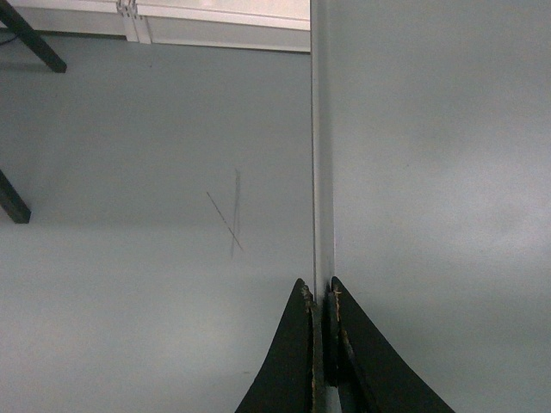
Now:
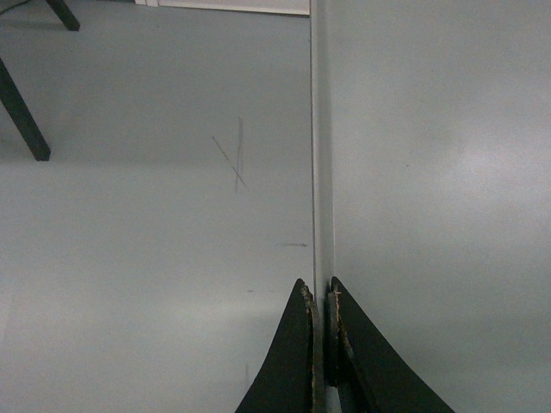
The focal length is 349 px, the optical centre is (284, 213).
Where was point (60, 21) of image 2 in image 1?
[43, 63]
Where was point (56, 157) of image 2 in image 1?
[37, 218]
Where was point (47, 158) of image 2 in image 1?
[27, 220]
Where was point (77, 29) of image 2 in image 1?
[63, 71]
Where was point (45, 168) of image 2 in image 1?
[25, 231]
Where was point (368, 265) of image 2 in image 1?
moved
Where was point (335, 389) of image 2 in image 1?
on the gripper
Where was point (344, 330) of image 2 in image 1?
on the gripper
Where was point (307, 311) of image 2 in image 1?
on the gripper
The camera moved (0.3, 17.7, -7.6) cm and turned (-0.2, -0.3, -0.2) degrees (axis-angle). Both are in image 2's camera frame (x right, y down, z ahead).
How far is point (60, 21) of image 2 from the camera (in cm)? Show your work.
Same point in image 1: (43, 63)
Lens distortion: small
With the camera's turn undone = (43, 63) rotated by (0.2, 0.3, 0.2) degrees = (46, 61)
Parallax in y = 61 − 21 = 40 px
Pixels from centre = 61 − 213 = -152 px
Depth = (focal length × move down − pixels from centre × move ahead) / parallax = (349 × 17.7 − (-152) × (-7.6)) / 40 = (6177.3 − 1155.2) / 40 = 5022.1 / 40 = 125.6 cm
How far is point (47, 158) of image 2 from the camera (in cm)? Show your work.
Same point in image 1: (27, 220)
Lens distortion: small
With the camera's turn undone = (27, 220) rotated by (0.2, 0.3, 0.2) degrees = (30, 218)
Parallax in y = 218 − 158 = 60 px
Pixels from centre = 218 − 213 = 5 px
Depth = (focal length × move down − pixels from centre × move ahead) / parallax = (349 × 17.7 − 5 × (-7.6)) / 60 = (6177.3 − (-38)) / 60 = 6215.3 / 60 = 103.6 cm
